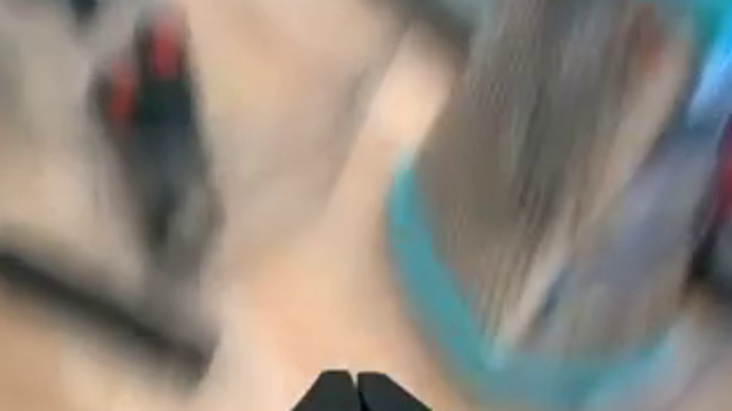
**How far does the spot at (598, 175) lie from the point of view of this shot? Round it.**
28 centimetres.

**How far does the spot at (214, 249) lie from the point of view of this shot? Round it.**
38 centimetres.

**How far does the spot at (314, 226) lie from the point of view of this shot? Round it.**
41 centimetres.

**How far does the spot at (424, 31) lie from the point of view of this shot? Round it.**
56 centimetres.

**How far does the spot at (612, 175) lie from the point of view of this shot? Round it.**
28 centimetres.

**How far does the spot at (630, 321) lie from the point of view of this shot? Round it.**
34 centimetres.

